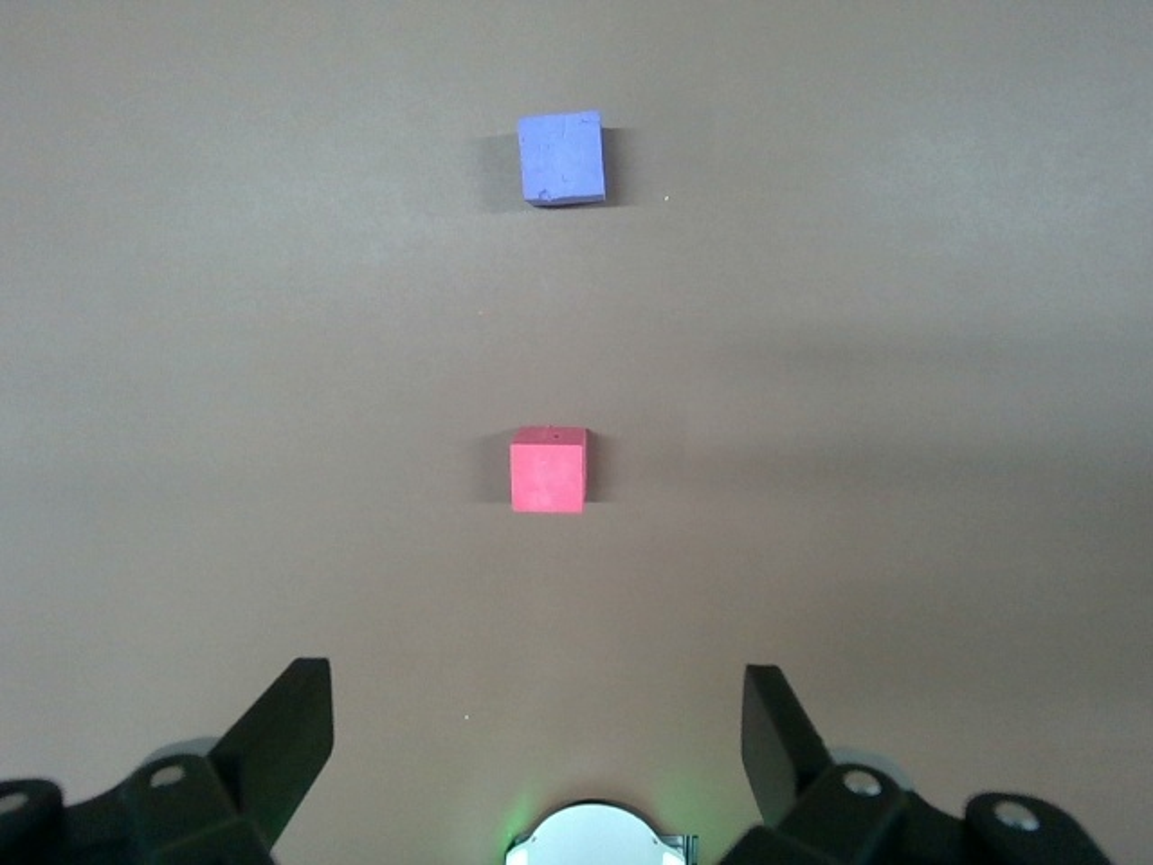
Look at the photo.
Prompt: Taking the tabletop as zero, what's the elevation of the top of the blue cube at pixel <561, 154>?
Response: Approx. 0.061 meters.

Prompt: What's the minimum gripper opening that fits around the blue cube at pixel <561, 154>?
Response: Approx. 0.059 meters.

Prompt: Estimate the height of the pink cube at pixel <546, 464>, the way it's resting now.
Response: Approx. 0.061 meters.

